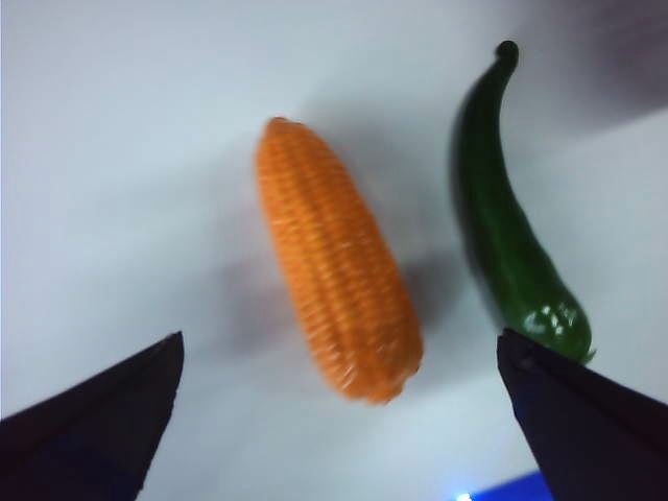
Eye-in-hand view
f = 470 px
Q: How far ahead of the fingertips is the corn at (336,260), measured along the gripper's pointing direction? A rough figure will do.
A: Approx. 6cm.
